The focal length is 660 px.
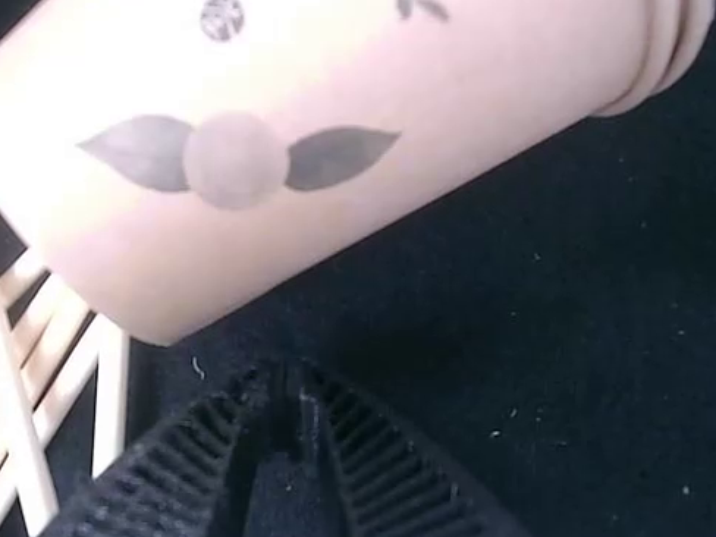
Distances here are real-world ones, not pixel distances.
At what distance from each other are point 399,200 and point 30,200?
0.052 metres

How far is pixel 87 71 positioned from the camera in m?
0.088

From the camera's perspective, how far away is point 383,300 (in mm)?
138

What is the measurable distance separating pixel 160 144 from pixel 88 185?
1.2 centimetres

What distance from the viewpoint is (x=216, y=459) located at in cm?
10.1

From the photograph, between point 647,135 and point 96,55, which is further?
point 647,135

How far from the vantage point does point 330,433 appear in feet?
0.357

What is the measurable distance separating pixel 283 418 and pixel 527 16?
80 mm

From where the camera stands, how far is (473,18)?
8.6cm

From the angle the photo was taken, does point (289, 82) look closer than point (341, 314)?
Yes

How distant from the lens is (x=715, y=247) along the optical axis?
5.30 inches

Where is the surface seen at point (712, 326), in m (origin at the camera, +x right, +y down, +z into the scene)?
(0.071, 0.012, 0.133)

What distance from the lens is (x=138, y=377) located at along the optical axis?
0.139 meters

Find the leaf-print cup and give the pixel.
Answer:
(313, 123)

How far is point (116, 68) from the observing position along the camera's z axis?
87mm

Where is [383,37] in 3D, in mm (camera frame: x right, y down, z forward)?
(3, -29, 85)

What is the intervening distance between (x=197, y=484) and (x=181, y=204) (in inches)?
1.62
